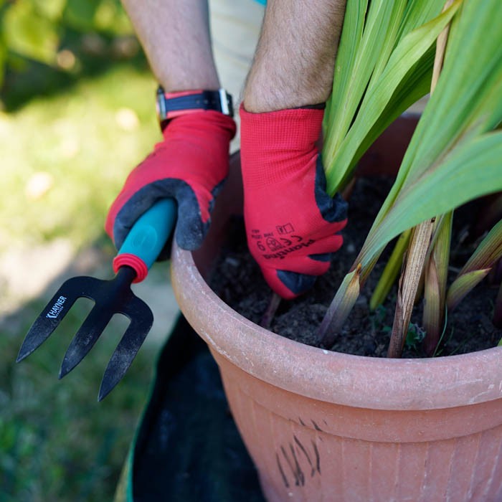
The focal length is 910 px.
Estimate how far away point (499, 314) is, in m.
0.860
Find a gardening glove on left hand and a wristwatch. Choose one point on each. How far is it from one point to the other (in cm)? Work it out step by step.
Gardening glove on left hand: at (287, 198), depth ≈ 84.1 cm
Wristwatch: at (191, 103), depth ≈ 101.3 cm
Gap in the image plane ≈ 15.3 cm
Depth gap = 101.3 - 84.1 = 17.2 cm
Total distance = sqrt(gap in the image plane^2 + depth gap^2) = sqrt(15.3^2 + 17.2^2) = 23.0 cm
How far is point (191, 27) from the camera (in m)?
1.032
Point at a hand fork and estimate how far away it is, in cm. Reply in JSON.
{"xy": [110, 300], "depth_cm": 80.8}
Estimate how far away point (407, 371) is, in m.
0.725
